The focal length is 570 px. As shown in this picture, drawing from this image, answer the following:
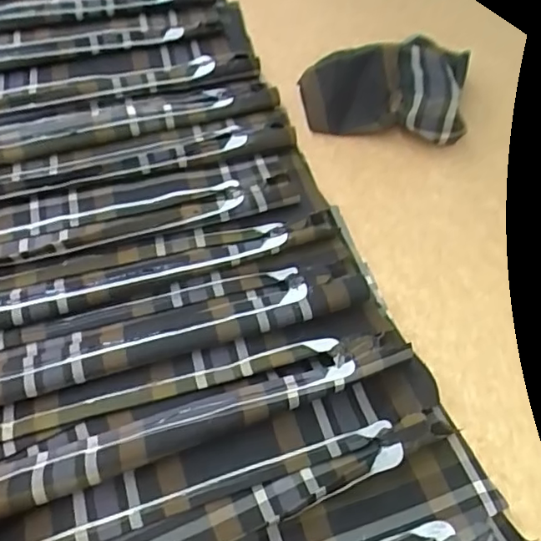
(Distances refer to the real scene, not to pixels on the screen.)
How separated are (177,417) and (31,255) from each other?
15.4 cm

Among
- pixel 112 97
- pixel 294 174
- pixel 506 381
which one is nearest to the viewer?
pixel 506 381

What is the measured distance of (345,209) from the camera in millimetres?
413

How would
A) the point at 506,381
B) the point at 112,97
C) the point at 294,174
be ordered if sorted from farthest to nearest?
the point at 112,97 → the point at 294,174 → the point at 506,381

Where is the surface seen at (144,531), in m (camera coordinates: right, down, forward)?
(-0.066, 0.135, 0.296)

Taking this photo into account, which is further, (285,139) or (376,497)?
(285,139)

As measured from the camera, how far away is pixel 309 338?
35.0 cm

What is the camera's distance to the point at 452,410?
0.340 meters

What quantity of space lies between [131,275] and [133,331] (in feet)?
0.123

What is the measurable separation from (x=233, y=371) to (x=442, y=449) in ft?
0.418

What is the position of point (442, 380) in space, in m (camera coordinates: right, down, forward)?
(0.105, 0.067, 0.348)

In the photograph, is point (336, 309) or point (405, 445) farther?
point (336, 309)

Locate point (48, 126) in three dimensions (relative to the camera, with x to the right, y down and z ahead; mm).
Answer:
(-169, -110, 435)

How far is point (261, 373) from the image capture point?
33.9 cm

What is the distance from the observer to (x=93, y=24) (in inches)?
19.73

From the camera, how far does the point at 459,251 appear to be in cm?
39.1

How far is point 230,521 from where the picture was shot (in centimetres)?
30.2

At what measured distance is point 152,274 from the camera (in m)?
0.368

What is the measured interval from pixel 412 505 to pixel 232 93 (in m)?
0.331

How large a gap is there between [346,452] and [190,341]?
0.111 metres

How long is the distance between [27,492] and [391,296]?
0.242 m

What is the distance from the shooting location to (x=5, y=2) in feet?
1.690

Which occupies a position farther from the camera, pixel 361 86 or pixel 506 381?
pixel 361 86
